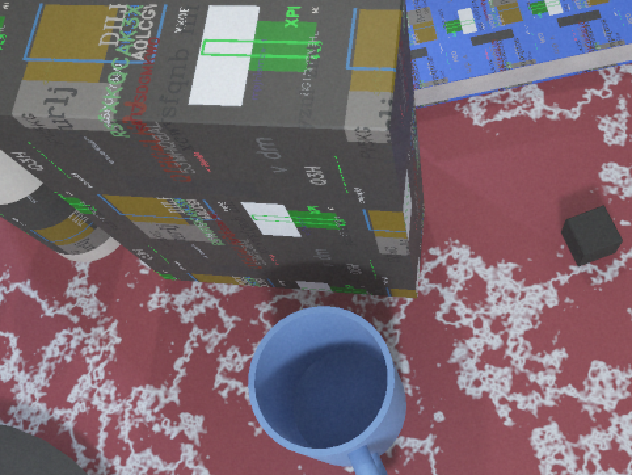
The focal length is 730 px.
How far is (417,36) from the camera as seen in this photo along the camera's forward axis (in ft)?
1.53

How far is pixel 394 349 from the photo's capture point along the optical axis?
0.42 m

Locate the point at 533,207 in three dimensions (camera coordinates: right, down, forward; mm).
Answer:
(132, -18, 439)

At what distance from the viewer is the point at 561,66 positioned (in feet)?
1.49

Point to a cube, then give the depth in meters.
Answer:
[592, 235], 0.403 meters

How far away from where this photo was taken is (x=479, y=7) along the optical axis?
465mm

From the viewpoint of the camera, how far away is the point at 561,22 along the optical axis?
0.45 m

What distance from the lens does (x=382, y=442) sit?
369 millimetres

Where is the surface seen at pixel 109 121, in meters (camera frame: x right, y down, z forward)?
(-0.072, -0.041, 0.259)

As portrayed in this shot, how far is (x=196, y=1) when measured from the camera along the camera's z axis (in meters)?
0.27

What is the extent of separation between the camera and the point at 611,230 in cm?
40.2
